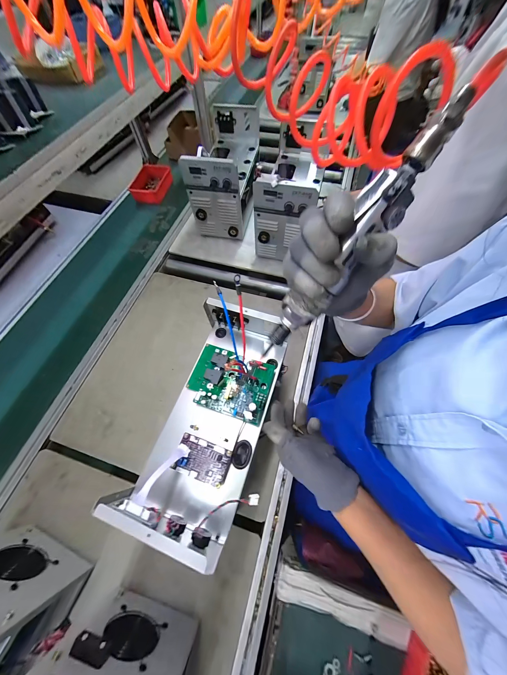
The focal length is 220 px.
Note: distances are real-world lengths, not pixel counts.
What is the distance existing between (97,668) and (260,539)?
296mm

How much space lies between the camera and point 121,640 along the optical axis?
1.136 feet

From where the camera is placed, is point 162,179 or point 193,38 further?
point 162,179

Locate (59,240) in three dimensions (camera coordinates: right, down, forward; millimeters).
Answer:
(-811, -405, 930)

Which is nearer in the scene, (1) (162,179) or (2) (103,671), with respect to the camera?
(2) (103,671)

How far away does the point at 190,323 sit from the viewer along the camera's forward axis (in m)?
0.741

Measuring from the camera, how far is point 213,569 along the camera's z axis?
0.890 feet

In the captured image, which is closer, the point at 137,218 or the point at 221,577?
the point at 221,577

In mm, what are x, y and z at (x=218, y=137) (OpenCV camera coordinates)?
(-139, -798, 888)

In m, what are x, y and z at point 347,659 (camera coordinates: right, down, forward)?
(0.168, 0.575, 0.398)

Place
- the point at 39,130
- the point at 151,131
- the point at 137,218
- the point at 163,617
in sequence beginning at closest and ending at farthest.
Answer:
1. the point at 163,617
2. the point at 39,130
3. the point at 137,218
4. the point at 151,131

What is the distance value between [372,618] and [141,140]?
1.771m

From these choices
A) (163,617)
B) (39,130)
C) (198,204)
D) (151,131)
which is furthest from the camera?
(151,131)

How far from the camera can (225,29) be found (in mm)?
288

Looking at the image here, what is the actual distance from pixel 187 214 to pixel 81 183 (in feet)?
2.249

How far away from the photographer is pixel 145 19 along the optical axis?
0.280 meters

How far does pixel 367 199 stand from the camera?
17.9 cm

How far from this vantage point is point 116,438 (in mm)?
582

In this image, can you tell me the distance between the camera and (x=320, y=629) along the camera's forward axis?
413 millimetres

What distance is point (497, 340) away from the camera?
0.174 meters

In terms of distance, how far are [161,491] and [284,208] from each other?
2.447 feet

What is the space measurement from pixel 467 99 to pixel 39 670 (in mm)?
733

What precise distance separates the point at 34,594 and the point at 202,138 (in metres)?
1.530
